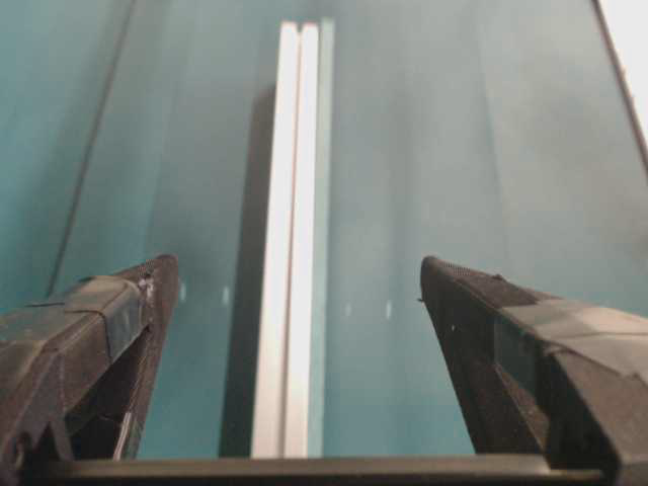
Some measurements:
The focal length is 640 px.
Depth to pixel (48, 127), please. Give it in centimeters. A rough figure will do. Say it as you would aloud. forty-eight centimetres
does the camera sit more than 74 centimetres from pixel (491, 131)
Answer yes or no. no
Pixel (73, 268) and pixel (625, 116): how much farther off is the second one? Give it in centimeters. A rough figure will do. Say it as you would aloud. twelve centimetres
